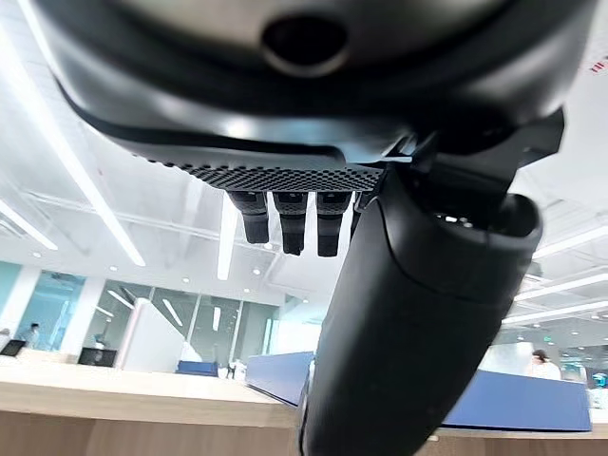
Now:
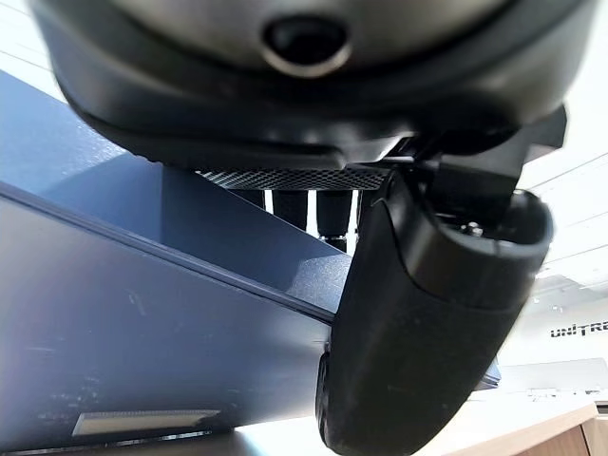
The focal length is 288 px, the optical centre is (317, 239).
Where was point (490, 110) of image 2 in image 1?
on the gripper
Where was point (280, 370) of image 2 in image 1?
hidden
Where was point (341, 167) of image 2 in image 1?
on the gripper
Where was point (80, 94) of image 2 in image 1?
on the gripper
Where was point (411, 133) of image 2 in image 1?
on the gripper
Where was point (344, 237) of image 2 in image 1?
hidden
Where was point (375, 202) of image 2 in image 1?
on the gripper
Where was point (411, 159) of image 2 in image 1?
on the gripper
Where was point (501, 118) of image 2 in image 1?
on the gripper
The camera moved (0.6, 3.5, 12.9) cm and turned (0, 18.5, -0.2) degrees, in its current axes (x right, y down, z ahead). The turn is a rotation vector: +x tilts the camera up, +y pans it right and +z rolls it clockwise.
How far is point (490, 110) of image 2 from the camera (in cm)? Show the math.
Same point in image 1: it moves with the camera, so can't triangulate
Depth by eye ≈ 5.0 cm
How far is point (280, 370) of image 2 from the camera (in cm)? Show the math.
Same point in image 1: hidden, so can't triangulate
Depth by eye ≈ 12.2 cm
